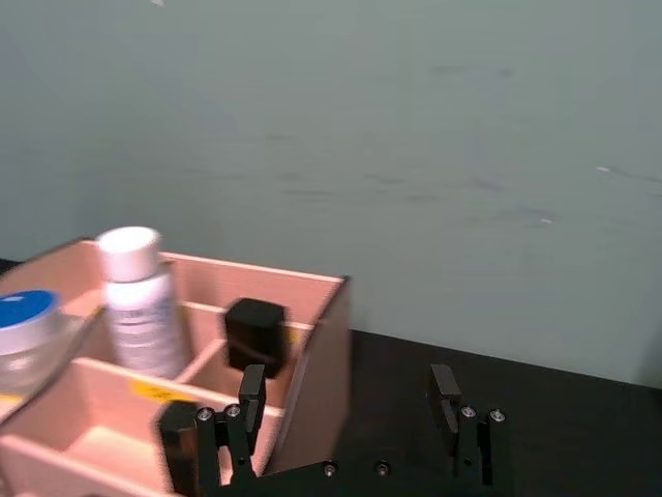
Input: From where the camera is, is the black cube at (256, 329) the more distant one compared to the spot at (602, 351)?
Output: no
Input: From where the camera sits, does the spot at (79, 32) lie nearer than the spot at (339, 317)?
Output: no
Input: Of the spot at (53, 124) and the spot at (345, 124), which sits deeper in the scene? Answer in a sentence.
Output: Comparing the spot at (53, 124) with the spot at (345, 124), the object at greater depth is the spot at (53, 124).
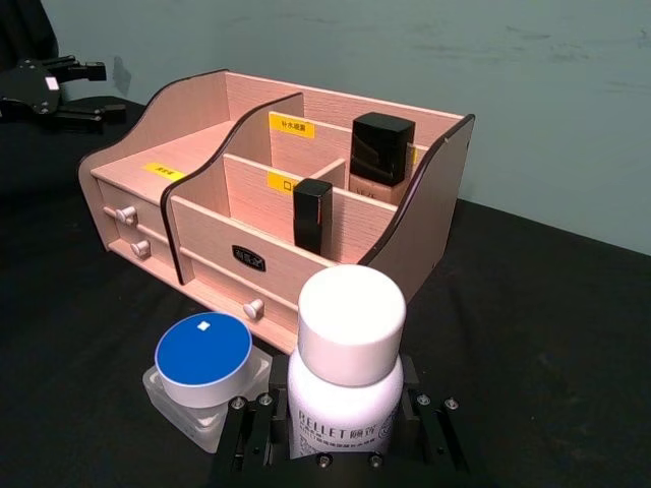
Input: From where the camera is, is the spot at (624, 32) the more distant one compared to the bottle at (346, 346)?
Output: yes
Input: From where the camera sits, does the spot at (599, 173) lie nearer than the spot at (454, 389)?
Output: no
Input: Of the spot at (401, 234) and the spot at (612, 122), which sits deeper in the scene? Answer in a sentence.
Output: Comparing the spot at (401, 234) with the spot at (612, 122), the object at greater depth is the spot at (612, 122).
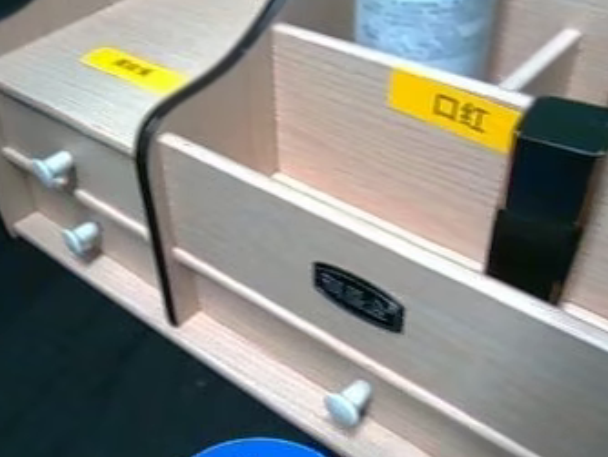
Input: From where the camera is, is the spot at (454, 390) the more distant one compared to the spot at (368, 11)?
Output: no
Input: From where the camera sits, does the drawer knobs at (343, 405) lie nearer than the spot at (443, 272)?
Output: no
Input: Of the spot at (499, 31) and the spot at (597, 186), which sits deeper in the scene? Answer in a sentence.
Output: Comparing the spot at (499, 31) with the spot at (597, 186), the object at greater depth is the spot at (499, 31).
